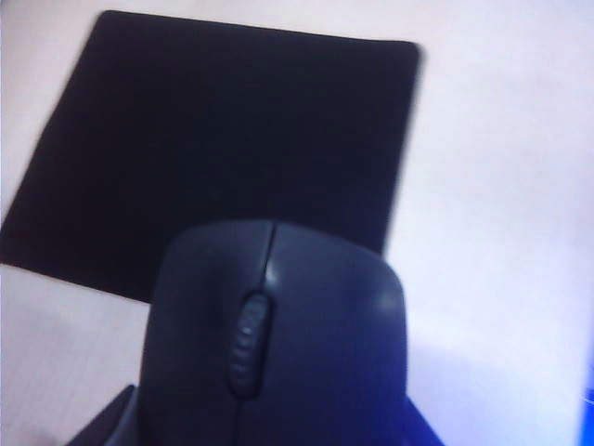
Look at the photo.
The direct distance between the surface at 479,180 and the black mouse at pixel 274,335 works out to 17.3 cm.
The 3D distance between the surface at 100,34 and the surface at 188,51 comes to 6.6 cm.
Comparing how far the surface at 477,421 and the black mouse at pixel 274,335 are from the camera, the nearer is the black mouse at pixel 274,335.
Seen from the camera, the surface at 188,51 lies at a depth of 26.4 cm.
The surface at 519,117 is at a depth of 22.0 cm.
